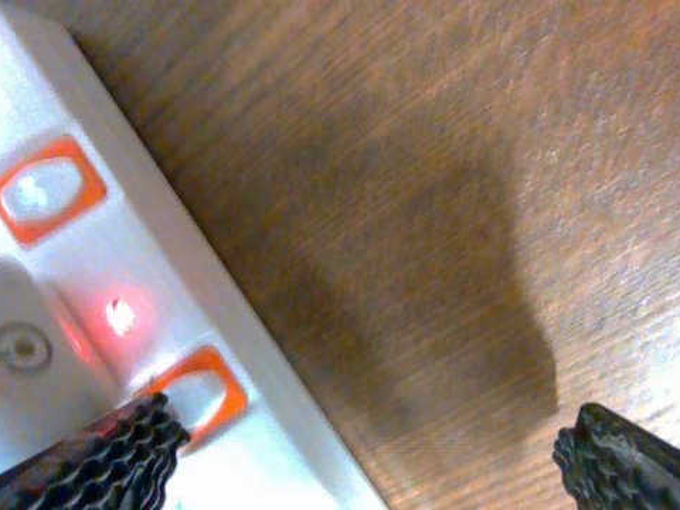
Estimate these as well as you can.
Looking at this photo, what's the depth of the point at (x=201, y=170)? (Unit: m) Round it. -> 0.12
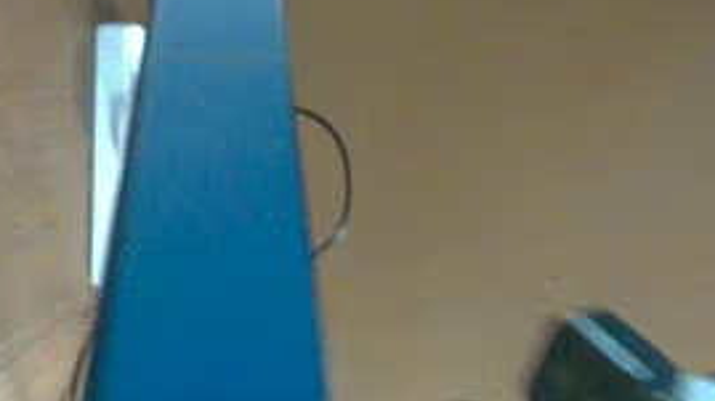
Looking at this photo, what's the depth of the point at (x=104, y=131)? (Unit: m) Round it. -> 0.65
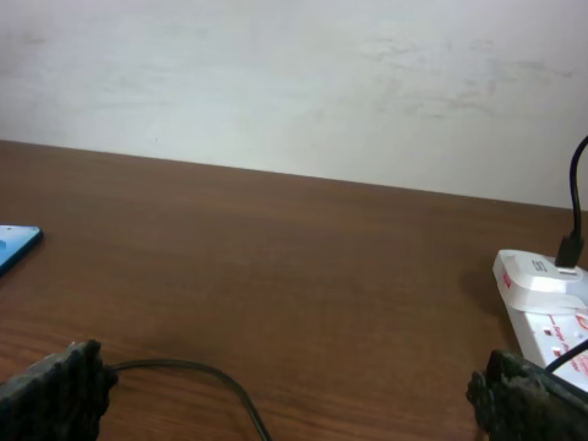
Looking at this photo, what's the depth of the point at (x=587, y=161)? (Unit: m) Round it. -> 0.55
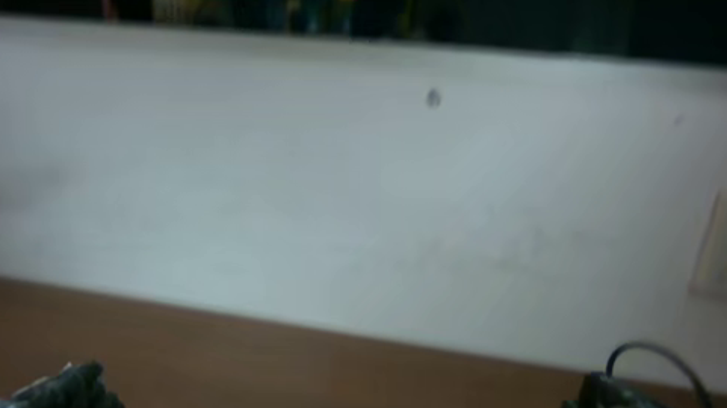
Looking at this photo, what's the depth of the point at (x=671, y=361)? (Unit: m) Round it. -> 0.64
